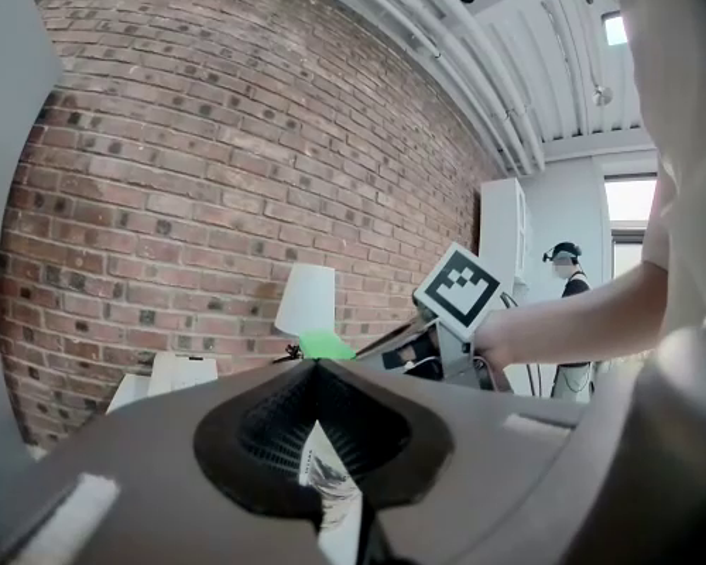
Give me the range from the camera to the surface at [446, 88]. About 1234 millimetres
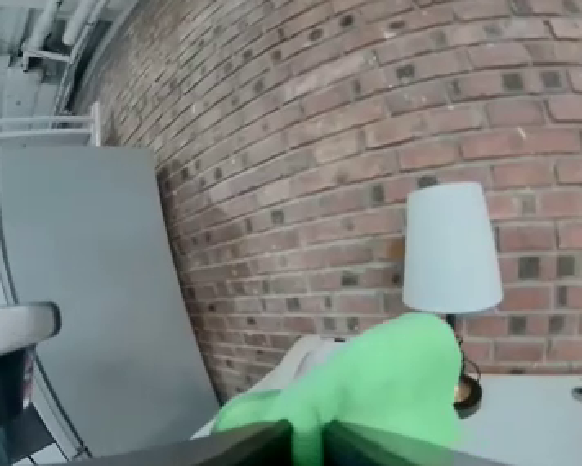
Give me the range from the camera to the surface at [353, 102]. About 519 millimetres
